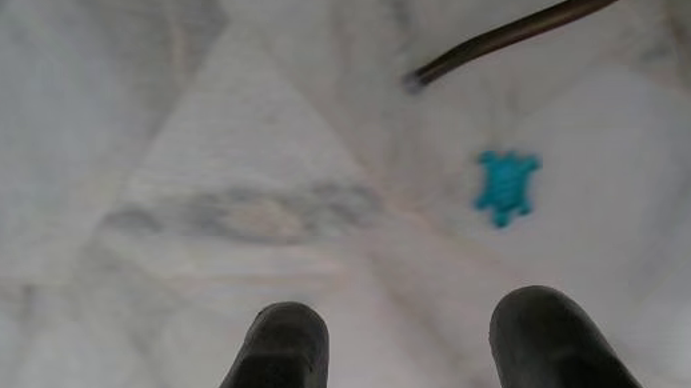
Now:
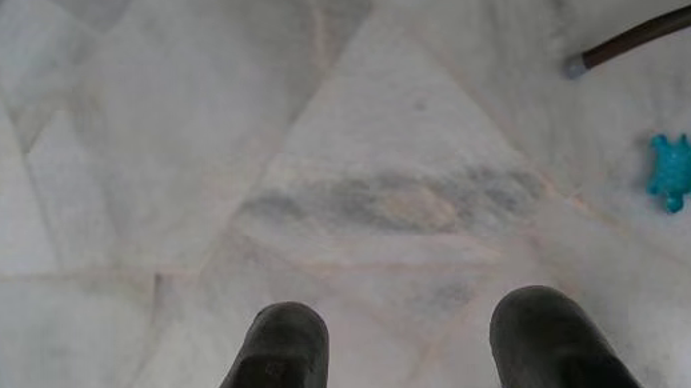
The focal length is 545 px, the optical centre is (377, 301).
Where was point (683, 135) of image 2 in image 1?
[511, 151]
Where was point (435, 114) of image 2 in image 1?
[284, 129]
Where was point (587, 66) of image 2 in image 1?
[424, 82]
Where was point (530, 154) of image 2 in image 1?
[372, 168]
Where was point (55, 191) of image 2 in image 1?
out of view
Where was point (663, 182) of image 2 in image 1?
[496, 196]
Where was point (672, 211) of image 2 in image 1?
[501, 225]
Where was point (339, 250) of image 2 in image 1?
[194, 262]
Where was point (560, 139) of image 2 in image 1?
[401, 154]
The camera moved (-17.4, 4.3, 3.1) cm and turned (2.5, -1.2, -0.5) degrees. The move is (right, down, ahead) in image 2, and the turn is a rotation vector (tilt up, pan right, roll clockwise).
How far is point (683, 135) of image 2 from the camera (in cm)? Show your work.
Same point in image 1: (511, 151)
Lens distortion: small
Corrected for the turn = (511, 151) rotated by (-2.5, 1.2, 0.5) degrees = (523, 177)
Parallax in x = 523 - 683 = -160 px
Pixels from centre = 523 - 377 = 146 px
Depth = (focal length * move right - pixels from centre * move ahead) / parallax = (545 * (-17.4) - 146 * 3.1) / (-160) = (-9483 - 452.6) / (-160) = -9935.6 / (-160) = 62.1 cm
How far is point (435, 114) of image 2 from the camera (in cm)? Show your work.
Same point in image 1: (284, 129)
Lens distortion: small
Corrected for the turn = (284, 129) rotated by (-2.5, 1.2, 0.5) degrees = (298, 155)
Parallax in x = 298 - 435 = -137 px
Pixels from centre = 298 - 377 = -79 px
Depth = (focal length * move right - pixels from centre * move ahead) / parallax = (545 * (-17.4) - (-79) * 3.1) / (-137) = (-9483 - (-244.9)) / (-137) = -9238.1 / (-137) = 67.4 cm
